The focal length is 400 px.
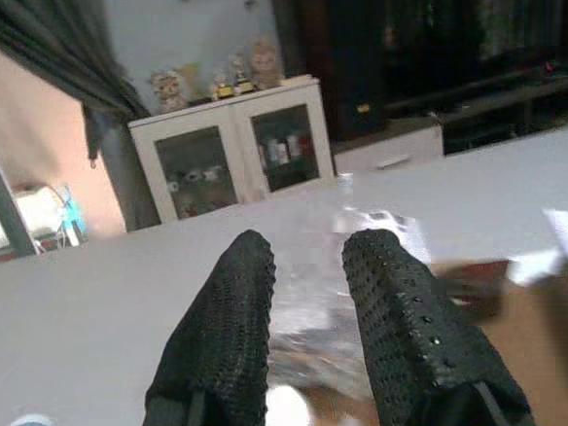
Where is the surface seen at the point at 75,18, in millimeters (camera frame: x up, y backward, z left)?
(594, -1202, 638)

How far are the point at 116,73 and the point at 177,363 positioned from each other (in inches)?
56.23

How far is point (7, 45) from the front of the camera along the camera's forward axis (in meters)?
1.174

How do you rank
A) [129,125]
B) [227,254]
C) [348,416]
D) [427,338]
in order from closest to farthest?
[427,338] < [227,254] < [348,416] < [129,125]

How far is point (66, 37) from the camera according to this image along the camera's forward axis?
1216 millimetres

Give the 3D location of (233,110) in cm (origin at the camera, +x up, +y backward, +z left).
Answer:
(31.5, -121.8, 15.4)

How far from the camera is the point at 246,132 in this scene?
124.8cm

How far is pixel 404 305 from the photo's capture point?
0.219 ft

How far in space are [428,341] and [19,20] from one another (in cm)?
148.9

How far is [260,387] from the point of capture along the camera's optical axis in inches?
2.63

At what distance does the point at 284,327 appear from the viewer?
0.904ft

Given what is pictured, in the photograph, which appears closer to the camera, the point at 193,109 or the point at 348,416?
the point at 348,416

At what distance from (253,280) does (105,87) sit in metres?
1.410

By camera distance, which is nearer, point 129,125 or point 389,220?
point 389,220

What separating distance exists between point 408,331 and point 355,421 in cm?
20.8

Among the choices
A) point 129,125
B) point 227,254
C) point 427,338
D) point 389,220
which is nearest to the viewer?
point 427,338

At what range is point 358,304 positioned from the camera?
0.093 m

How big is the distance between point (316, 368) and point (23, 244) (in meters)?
1.429

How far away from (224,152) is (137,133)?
10.28 inches

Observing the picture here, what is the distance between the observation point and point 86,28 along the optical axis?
47.87 inches

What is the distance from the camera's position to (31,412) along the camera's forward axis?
30.8 cm

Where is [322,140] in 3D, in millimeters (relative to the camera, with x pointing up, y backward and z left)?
(241, -1322, -127)

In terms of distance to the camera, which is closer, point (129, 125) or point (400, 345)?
point (400, 345)
